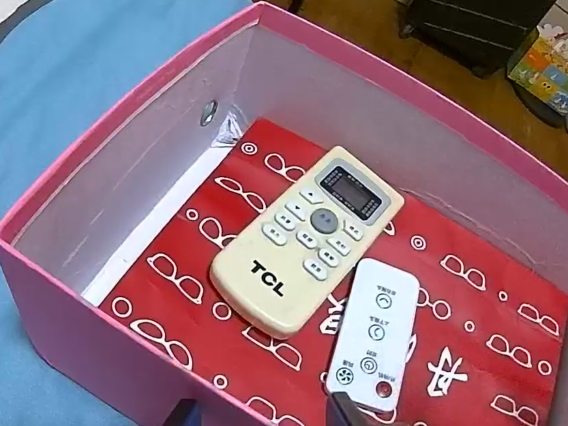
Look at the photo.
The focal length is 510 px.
Q: width of the cream TCL remote seen at 311,236? Measure in millimetres. Use a full sentence.
A: Side to side, the width of the cream TCL remote seen at 311,236 is about 55 millimeters.
Q: The pink box is how far from the camera? Measure in millimetres. Use a full sentence.
A: From the look of it, the pink box is 284 millimeters from the camera.
Q: Say the depth of the small white remote seen at 367,362. Measure in millimetres. Use a full sentence.
A: Relative to the camera, the small white remote seen at 367,362 sits at a depth of 251 millimeters.
